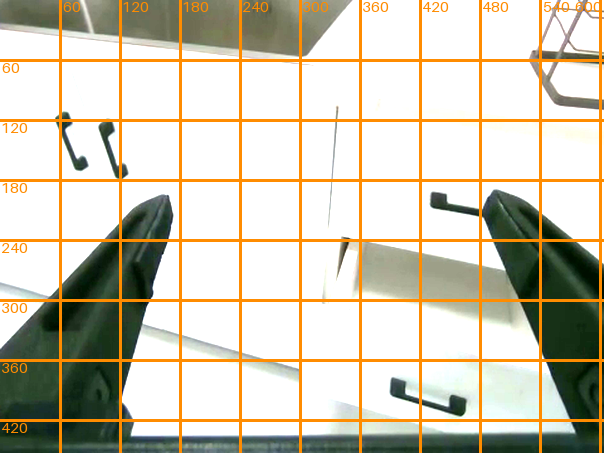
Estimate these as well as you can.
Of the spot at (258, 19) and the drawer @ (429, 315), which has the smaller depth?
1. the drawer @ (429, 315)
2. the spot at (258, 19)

1

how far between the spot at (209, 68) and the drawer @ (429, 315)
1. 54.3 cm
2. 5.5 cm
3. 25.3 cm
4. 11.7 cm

1

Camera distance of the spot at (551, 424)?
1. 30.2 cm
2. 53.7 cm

2

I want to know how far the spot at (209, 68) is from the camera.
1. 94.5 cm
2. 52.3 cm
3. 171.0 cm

2

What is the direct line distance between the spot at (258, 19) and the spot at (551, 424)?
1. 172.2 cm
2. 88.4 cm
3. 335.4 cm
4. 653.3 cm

2

